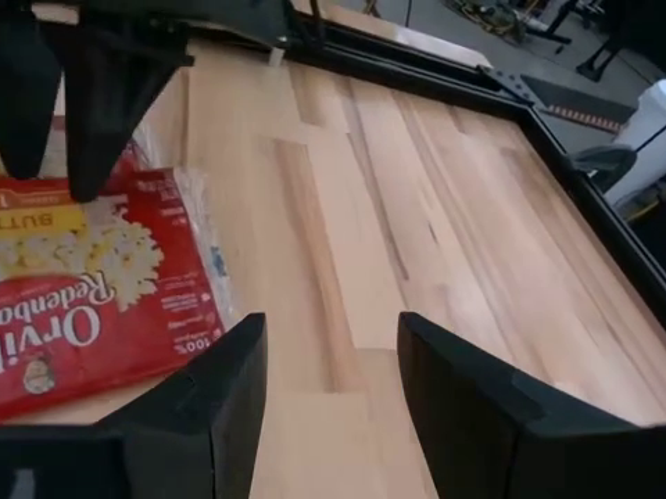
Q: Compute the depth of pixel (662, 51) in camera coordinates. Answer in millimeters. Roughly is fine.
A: 4930 mm
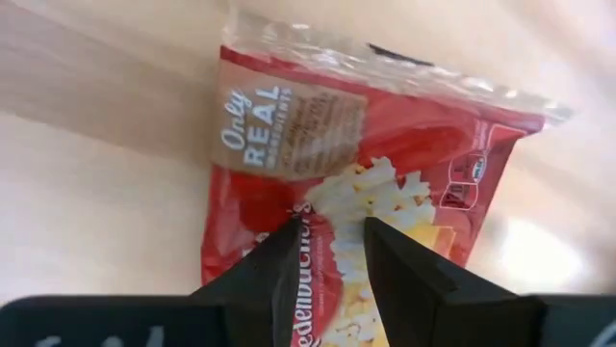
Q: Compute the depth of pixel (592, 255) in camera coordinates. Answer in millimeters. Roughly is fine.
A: 174 mm
